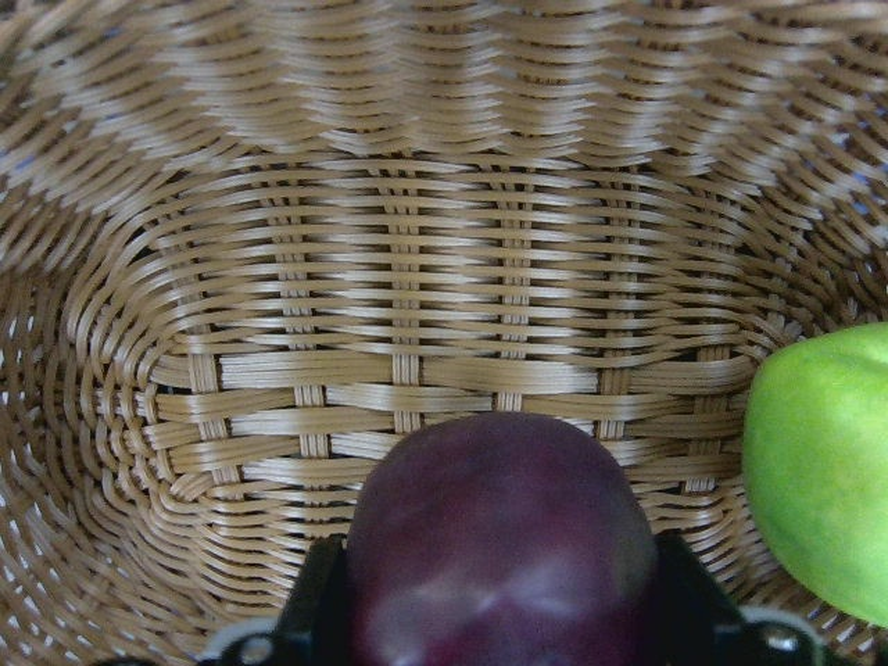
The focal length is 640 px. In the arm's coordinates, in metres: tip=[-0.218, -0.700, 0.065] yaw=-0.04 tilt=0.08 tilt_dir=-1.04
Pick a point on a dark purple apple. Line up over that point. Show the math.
Dark purple apple: pixel (504, 548)
Going straight down, the gripper lands at: (476, 484)
Offset right in the image ≈ -0.003 m
Offset up in the image ≈ 0.023 m, after correcting for the viewing angle (in raw pixels, the point is below the landing spot)
Image right, in the arm's axes = (cos(yaw), sin(yaw)) = (cos(-0.04), sin(-0.04)) = (0.999, -0.040)
Image up, in the arm's axes = (-sin(yaw), cos(yaw)) = (0.040, 0.999)
Move = offset right × image right + offset up × image up = -0.003 × (0.999, -0.040) + 0.023 × (0.040, 0.999) = (-0.002, 0.023) m
Target = tip + move = (-0.218, -0.700) + (-0.002, 0.023) = (-0.220, -0.677) m
Length of the move = √((-0.002)² + 0.023²) = 0.023 m
Lined up before the move (within 0.02 m)? 0.023 ≥ 0.02, so no
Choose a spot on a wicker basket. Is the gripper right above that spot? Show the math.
Wicker basket: pixel (307, 232)
Going straight down, the gripper lands at: (476, 484)
Offset right in the image ≈ -0.050 m
Offset up in the image ≈ 0.083 m
Image right, in the arm's axes = (cos(yaw), sin(yaw)) = (cos(-0.04), sin(-0.04)) = (0.999, -0.040)
Image up, in the arm's axes = (-sin(yaw), cos(yaw)) = (0.040, 0.999)
Move = offset right × image right + offset up × image up = -0.050 × (0.999, -0.040) + 0.083 × (0.040, 0.999) = (-0.047, 0.085) m
Target = tip + move = (-0.218, -0.700) + (-0.047, 0.085) = (-0.265, -0.615) m
Length of the move = √((-0.047)² + 0.085²) = 0.097 m
Lined up (within 0.02 m)? 0.097 ≥ 0.02, so no
